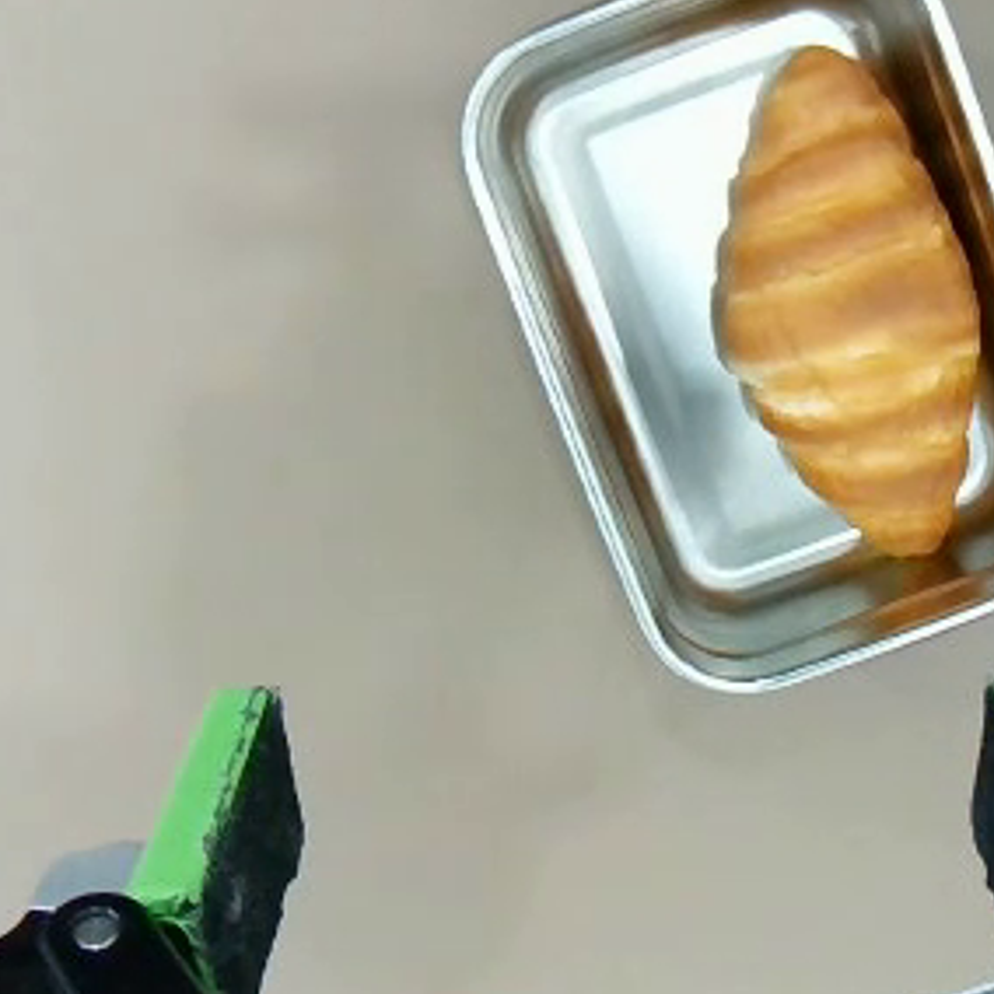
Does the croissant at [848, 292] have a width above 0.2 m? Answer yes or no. No.
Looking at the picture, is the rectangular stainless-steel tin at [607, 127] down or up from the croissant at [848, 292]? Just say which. up
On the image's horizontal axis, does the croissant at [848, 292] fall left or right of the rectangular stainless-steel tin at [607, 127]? right
